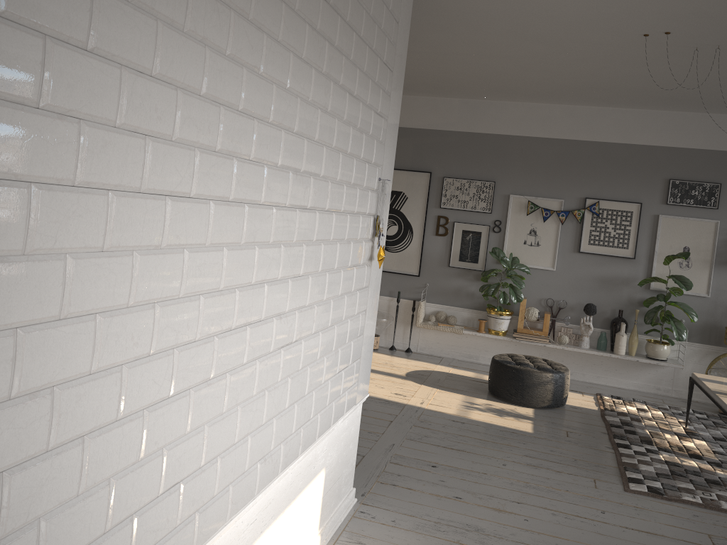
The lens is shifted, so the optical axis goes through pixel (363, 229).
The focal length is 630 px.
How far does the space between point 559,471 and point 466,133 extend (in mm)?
4112

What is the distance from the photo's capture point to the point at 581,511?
361 centimetres

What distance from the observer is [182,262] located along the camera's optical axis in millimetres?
1473

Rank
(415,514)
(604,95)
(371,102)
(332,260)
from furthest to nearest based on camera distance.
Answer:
1. (604,95)
2. (415,514)
3. (371,102)
4. (332,260)

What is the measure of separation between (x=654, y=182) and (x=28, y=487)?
679 cm

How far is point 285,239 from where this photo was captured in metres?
2.05

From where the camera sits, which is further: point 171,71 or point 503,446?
point 503,446

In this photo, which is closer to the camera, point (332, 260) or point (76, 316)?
point (76, 316)

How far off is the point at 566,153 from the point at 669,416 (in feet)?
9.45

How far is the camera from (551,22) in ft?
14.1

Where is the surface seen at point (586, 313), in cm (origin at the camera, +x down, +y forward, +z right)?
(89, 670, 238)

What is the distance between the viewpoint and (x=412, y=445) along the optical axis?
14.3 feet

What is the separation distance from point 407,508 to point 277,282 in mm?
1979

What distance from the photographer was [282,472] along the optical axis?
2278 millimetres

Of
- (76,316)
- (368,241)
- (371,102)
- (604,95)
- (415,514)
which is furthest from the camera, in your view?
(604,95)

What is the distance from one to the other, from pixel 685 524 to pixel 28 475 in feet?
12.2

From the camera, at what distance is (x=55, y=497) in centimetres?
115

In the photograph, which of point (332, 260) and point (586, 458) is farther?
point (586, 458)

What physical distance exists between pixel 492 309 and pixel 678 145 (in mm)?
2623

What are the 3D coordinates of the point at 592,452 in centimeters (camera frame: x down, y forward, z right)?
(164, 462, 169)

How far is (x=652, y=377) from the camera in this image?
264 inches

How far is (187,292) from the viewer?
59.5 inches

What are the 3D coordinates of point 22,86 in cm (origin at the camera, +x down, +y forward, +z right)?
(-22, 98, -53)
